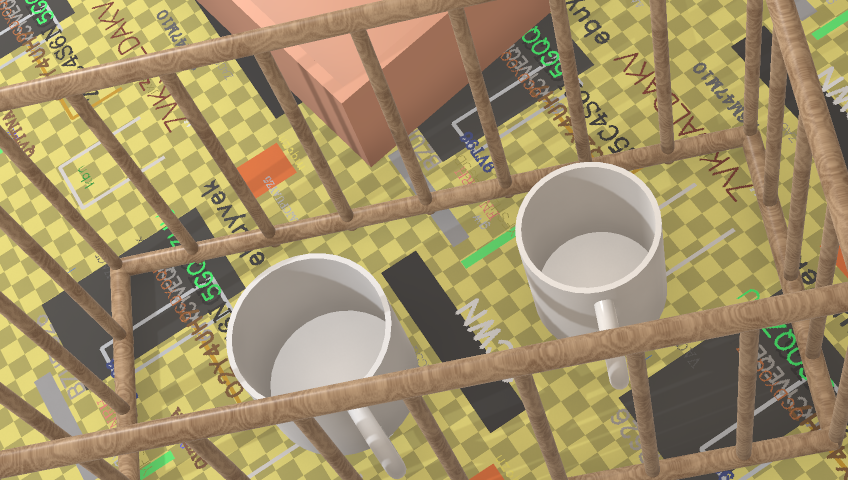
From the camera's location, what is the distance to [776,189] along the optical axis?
0.769 metres

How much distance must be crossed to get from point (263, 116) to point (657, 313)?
0.911ft

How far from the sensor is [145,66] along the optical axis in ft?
2.192

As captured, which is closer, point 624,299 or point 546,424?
point 546,424

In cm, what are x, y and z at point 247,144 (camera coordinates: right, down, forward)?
(-10.8, -5.9, 88.1)

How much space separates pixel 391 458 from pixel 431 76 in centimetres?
23.8

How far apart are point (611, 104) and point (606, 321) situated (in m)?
0.182

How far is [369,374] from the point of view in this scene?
718mm

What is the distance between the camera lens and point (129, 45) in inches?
36.63

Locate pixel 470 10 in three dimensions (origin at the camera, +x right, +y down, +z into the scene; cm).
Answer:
(2.7, -13.1, 81.8)

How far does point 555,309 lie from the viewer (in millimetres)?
744

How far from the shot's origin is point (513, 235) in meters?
0.821

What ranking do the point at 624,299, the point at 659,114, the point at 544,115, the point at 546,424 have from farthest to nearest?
the point at 544,115, the point at 659,114, the point at 624,299, the point at 546,424

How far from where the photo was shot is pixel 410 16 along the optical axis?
2.158 ft

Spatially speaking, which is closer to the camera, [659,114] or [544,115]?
[659,114]

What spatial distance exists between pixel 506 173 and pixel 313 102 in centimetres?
13.2

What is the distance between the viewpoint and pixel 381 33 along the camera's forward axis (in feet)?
2.934

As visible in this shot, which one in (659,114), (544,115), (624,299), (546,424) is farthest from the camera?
(544,115)

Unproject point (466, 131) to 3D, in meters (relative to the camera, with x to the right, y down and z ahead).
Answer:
(0.025, -0.065, 0.856)

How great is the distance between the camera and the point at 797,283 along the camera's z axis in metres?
0.763

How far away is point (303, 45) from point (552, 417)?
29.2 cm

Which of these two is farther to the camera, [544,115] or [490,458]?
[544,115]

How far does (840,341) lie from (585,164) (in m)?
0.167
